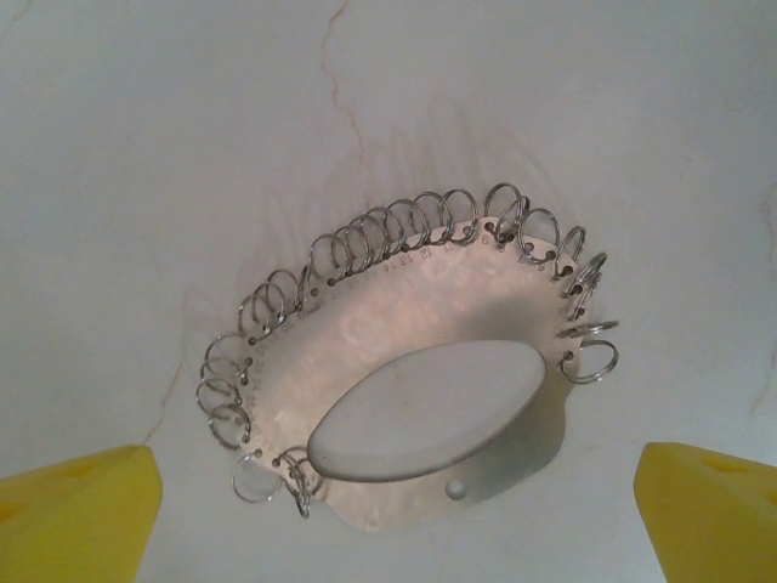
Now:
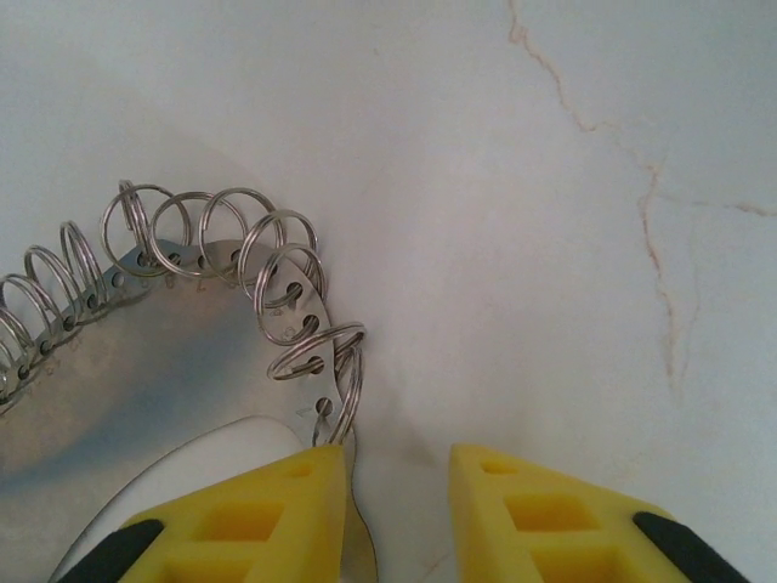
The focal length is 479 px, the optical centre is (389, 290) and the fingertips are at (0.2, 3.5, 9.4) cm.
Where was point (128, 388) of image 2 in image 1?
[452, 294]
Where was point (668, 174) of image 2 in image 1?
out of view
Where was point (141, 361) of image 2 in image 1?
[465, 283]
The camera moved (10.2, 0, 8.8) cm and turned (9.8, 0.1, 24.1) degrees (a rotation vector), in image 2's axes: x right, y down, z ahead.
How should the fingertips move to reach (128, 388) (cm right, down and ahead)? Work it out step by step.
Same point in image 1: (452, 294)
Lens distortion: small
Without the rotation = (452, 294) rotated by (-9.8, -0.1, -24.1) degrees = (465, 348)
Disparity in x = 465 - 128 = 337 px
Pixels from centre = 465 - 389 = 76 px
Depth = (focal length * move right - pixels from centre * move ahead) / disparity = (479 * 10.2 - 76 * 8.8) / 337 = (4885.8 - 668.8) / 337 = 4217 / 337 = 12.5 cm
Right of the camera = (x - centre x) * depth / focal length = (128 - 389) * 12.5 / 479 = -6.8 cm
Down from the camera = (y - centre y) * depth / focal length = (388 - 290) * 12.5 / 479 = 2.6 cm
Offset = (right, down, depth) - fingertips = (-6.8, 2.6, 12.5) - (0.2, 3.5, 9.4) = (-7.0, -0.9, 3.1) cm
Would closing now pinch that exact spot? no
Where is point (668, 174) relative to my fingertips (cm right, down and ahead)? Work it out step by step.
Same point in image 1: out of view, so can't triangulate
Estimated depth ≈ 9.8 cm
Right of the camera = (x - centre x) * depth / focal length = (668 - 389) * 9.8 / 479 = 5.7 cm
Down from the camera = (y - centre y) * depth / focal length = (174 - 290) * 9.8 / 479 = -2.4 cm
Offset = (right, down, depth) - fingertips = (5.7, -2.4, 9.8) - (0.2, 3.5, 9.4) = (5.5, -5.9, 0.4) cm
Would closing now pinch that exact spot? no
